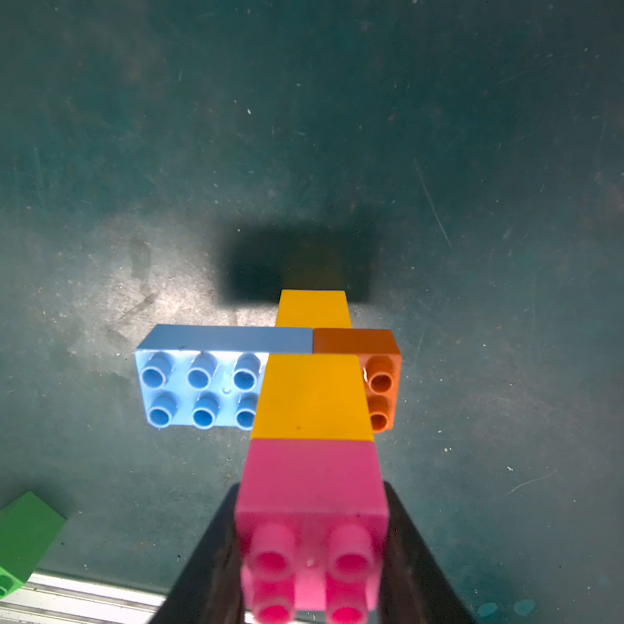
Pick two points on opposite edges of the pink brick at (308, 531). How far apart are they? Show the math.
Real size ≈ 3.0 cm
Edge pixels: (238, 531), (386, 531)
Apparent size = 386 - 238 = 148 px
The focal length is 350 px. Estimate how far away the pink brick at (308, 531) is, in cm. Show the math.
Depth = focal length * real size / apparent size = 350 * 3.0 / 148 = 7.1 cm
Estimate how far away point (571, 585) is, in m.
0.263
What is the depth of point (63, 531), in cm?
24.6
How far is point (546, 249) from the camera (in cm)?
16.7
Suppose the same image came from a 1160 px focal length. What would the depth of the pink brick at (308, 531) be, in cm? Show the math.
Depth = focal length * real size / apparent size = 1160 * 3.0 / 148 = 23.5 cm
